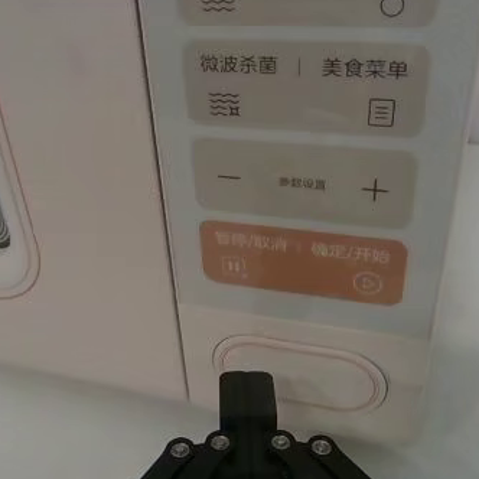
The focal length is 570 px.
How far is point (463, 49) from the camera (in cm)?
12.2
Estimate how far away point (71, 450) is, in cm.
21.5
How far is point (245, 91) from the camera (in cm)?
14.1
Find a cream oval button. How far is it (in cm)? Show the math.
Location: (315, 375)
Opposite edges: (214, 359), (386, 389)
Apparent span = √((386 − 214)² + (389 − 359)²) = 175 px
Real span ≈ 5.7 cm
Distance = focal length × real span ÷ apparent span = 570 × 5.7 ÷ 175 = 18.6 cm
